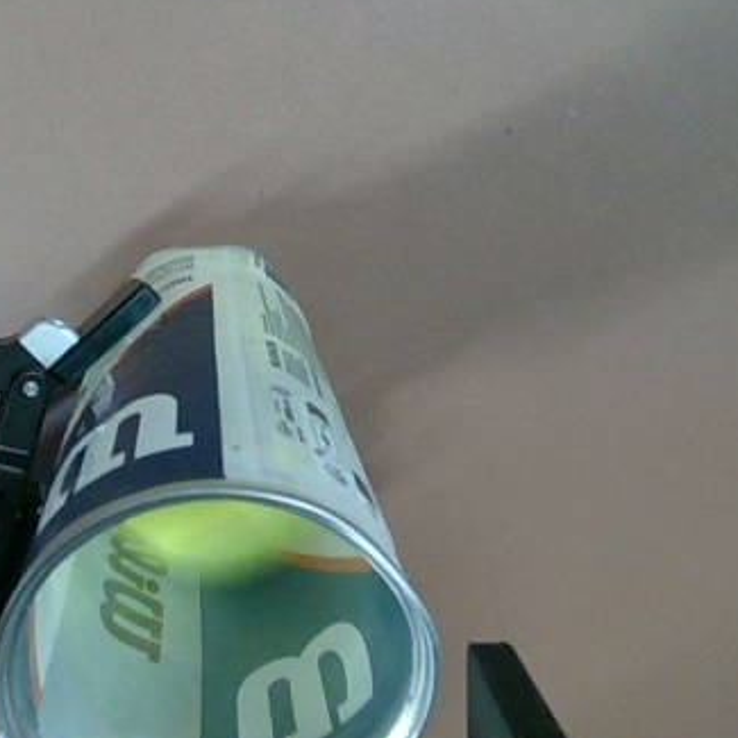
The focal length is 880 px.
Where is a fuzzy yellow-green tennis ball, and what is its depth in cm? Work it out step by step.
Position in the image: (221, 539)
Edges: (141, 541), (298, 541)
Size in pixels = 298 − 141 = 157 px
True size ≈ 3.8 cm
Distance = focal length × true size ÷ size in pixels = 880 × 3.8 ÷ 157 = 21.3 cm
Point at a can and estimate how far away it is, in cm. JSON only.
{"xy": [214, 671], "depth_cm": 19.1}
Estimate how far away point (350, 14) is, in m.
0.317
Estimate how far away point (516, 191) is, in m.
0.332
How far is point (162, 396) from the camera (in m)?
0.179
